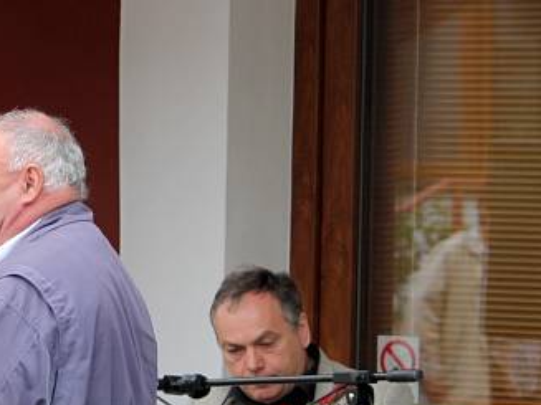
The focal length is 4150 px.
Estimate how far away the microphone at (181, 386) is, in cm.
814.1
